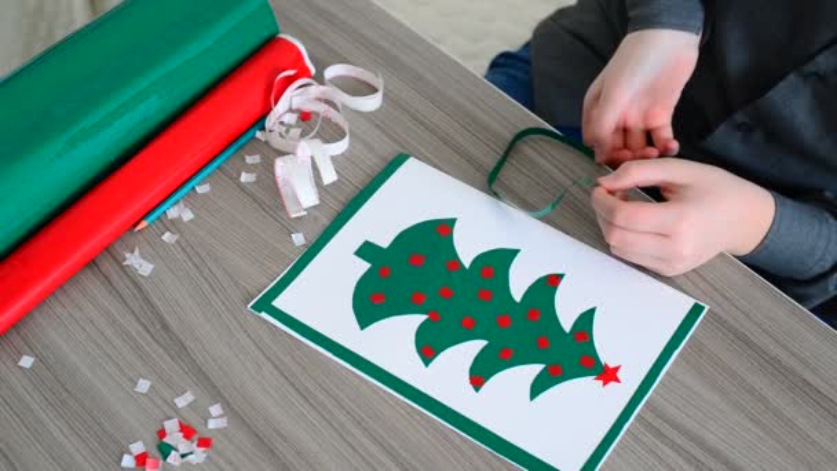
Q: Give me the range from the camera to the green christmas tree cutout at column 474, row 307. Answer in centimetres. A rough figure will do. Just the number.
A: 89
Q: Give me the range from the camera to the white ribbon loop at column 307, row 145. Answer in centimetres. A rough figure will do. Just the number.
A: 95
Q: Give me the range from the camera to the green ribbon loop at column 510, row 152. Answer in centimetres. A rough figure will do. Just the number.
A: 97
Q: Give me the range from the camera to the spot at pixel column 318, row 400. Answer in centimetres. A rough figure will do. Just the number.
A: 84
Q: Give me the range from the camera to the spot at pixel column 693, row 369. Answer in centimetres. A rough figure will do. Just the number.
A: 87
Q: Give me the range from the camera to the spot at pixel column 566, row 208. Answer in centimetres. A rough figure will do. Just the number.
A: 94
